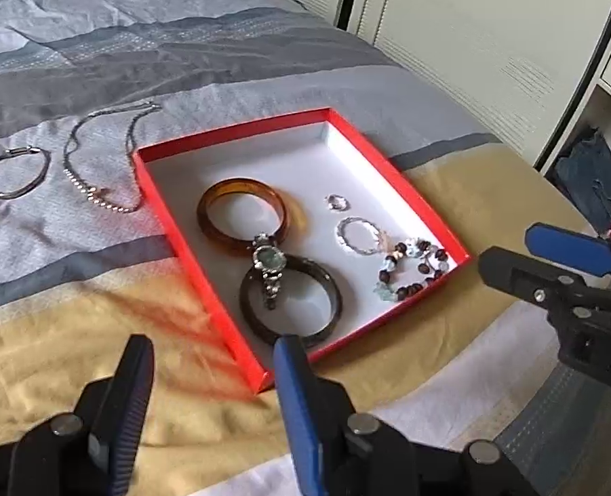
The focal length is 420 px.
The actual distance between the point at (474, 368) and the point at (458, 280) is close to 3 in.
Seen from the camera, the point at (342, 468) lies at a depth of 3 in.
Of the point at (249, 486) and the point at (0, 278), the one nearer the lens is the point at (249, 486).
The point at (535, 384) and the point at (249, 486) are 9 in apart.
Between the point at (474, 368) and the point at (178, 375), the object deeper in the scene is the point at (474, 368).
The point at (458, 280) sits 14 in from the camera.
